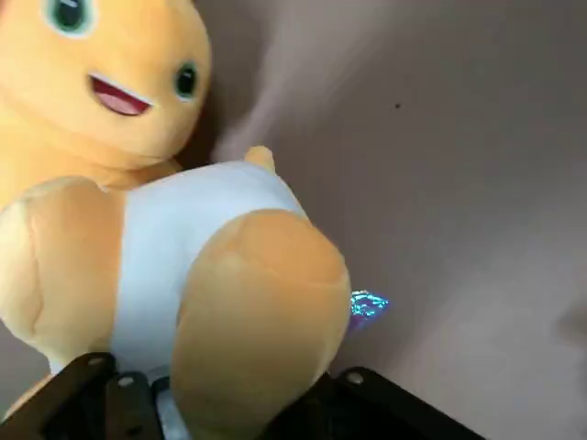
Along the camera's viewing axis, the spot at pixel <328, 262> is 104 mm out.
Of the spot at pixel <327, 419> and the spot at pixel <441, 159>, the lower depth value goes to the spot at pixel <327, 419>.
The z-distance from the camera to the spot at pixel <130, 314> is 111 mm.
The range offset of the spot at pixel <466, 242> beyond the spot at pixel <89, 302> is 204 mm.
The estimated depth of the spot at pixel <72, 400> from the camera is 89 mm.
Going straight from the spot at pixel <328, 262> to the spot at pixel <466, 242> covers 253 mm.
